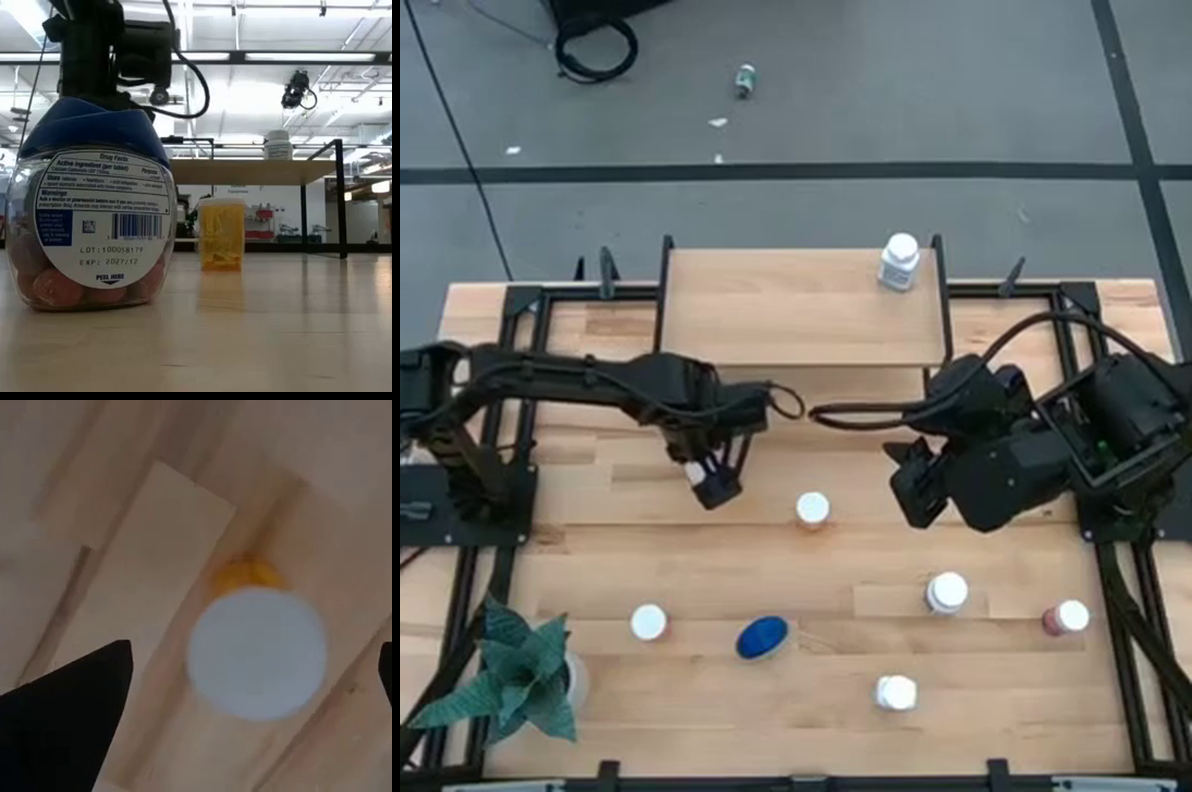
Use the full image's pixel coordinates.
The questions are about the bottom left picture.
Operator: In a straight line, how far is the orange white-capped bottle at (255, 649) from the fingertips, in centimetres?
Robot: Around 0.4 cm
